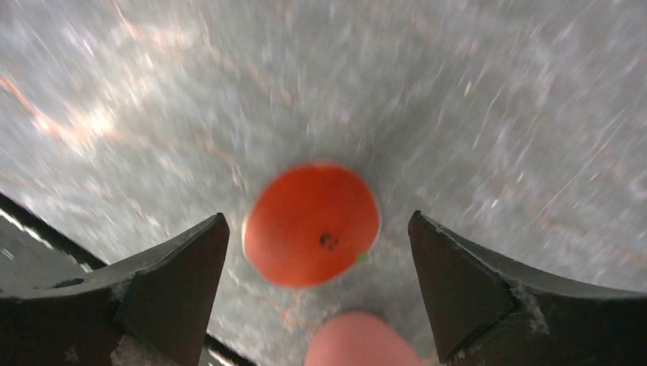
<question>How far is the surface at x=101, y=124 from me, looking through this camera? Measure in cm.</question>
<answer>17.1</answer>
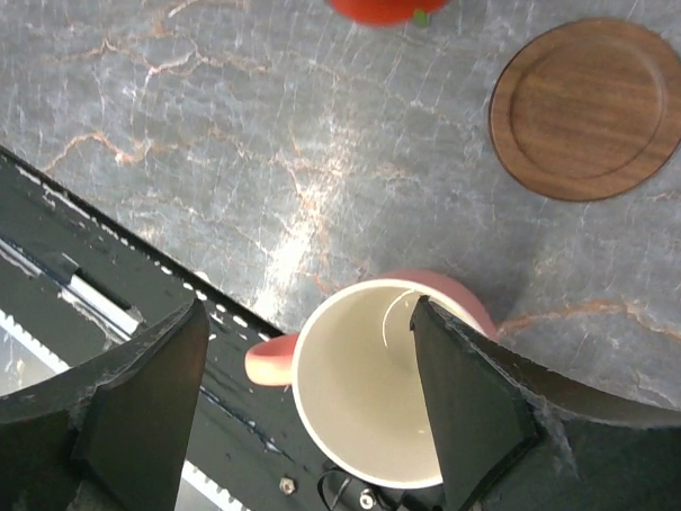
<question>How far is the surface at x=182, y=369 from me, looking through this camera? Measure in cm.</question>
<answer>11.7</answer>
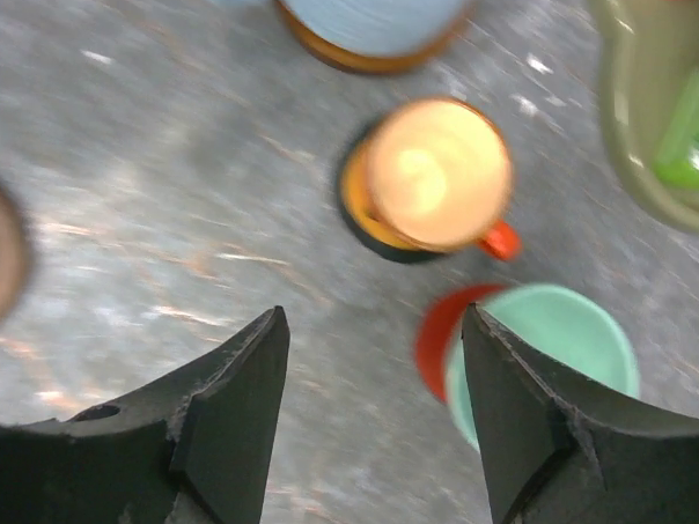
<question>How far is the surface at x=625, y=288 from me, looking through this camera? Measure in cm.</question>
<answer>29.3</answer>
